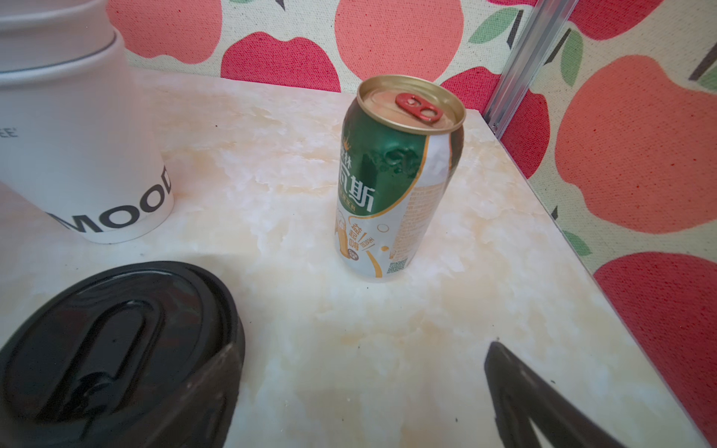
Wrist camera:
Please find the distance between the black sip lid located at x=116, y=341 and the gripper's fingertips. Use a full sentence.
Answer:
The Euclidean distance from the gripper fingertips to the black sip lid located at x=116, y=341 is 0.11 m.
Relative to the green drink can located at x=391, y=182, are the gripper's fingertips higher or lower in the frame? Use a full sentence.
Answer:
The gripper's fingertips are lower in the frame.
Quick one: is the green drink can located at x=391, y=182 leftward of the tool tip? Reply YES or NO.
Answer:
NO.
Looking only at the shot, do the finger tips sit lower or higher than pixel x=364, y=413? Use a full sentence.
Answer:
In the shot, the finger tips appear higher than pixel x=364, y=413.
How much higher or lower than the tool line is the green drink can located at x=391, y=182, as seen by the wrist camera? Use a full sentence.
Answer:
Looking through the wrist camera, the vertical separation between the gripper's forward line and the green drink can located at x=391, y=182 is 0.05 m up.
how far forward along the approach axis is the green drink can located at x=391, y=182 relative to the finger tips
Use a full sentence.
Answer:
Along the gripper's pointing direction, the green drink can located at x=391, y=182 lies ahead of the fingertips by 0.05 m.
